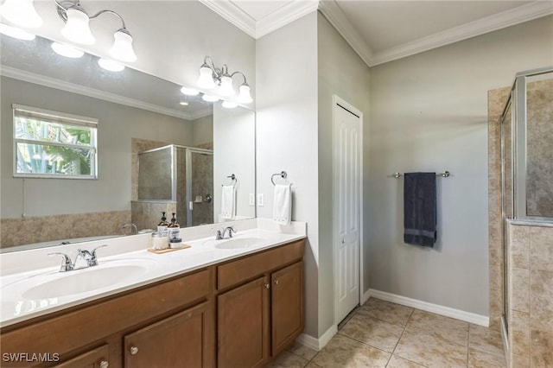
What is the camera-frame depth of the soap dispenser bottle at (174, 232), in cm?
162.6
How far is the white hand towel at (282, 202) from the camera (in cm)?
206.6
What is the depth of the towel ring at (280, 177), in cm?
217.3
